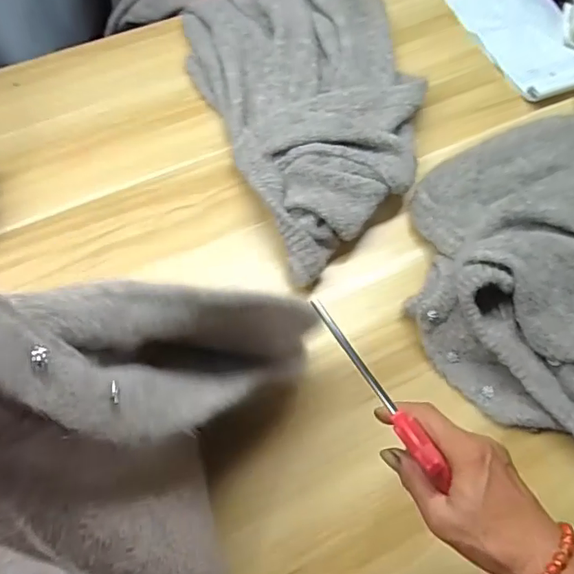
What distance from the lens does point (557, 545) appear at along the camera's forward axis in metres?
0.315

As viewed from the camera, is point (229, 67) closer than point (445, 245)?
No

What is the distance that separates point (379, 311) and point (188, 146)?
1.319ft

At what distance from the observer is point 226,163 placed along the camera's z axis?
2.405ft

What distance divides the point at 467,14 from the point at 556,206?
0.534 meters

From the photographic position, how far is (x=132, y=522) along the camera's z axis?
1.142 ft

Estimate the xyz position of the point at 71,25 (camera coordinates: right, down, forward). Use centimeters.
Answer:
(-60.7, -73.7, 137.5)

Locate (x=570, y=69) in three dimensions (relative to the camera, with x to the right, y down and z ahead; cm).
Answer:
(47.3, -36.4, 81.5)

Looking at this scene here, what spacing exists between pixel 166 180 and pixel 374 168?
311 millimetres

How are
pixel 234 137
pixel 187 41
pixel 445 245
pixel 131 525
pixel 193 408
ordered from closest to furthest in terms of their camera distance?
pixel 131 525
pixel 193 408
pixel 445 245
pixel 234 137
pixel 187 41

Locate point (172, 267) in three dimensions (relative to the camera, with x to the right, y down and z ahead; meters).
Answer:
(-0.159, -0.028, 0.685)

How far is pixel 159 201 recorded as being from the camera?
2.353ft

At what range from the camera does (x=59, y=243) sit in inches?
26.62

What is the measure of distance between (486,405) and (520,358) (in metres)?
0.070

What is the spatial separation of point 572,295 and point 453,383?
0.171 metres

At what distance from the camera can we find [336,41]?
0.745 m

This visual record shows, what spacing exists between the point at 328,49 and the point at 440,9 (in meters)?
0.271

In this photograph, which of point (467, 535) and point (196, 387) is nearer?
point (467, 535)

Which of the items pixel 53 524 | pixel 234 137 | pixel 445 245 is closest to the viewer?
pixel 53 524

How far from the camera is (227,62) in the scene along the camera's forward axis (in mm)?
773

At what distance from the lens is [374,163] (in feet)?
2.174

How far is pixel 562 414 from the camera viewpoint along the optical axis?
57.6 cm

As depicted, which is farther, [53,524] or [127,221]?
[127,221]
